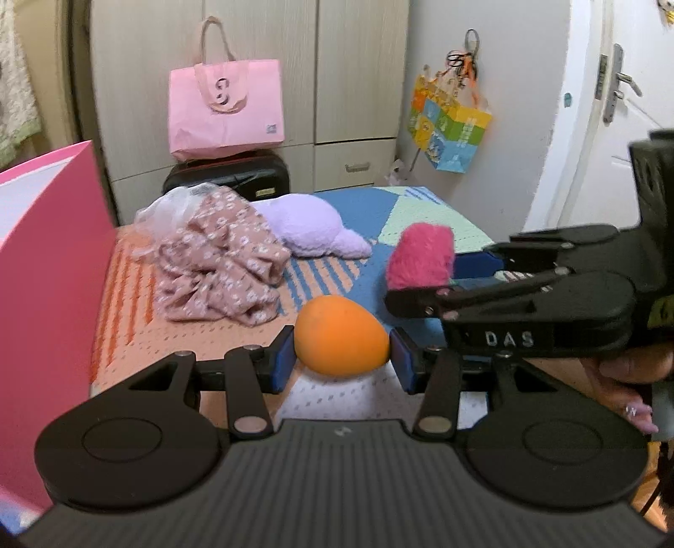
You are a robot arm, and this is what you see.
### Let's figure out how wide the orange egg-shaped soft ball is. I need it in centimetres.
I'd put it at 4.5 cm.

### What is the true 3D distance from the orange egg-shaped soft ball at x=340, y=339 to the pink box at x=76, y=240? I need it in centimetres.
Estimated: 20.3 cm.

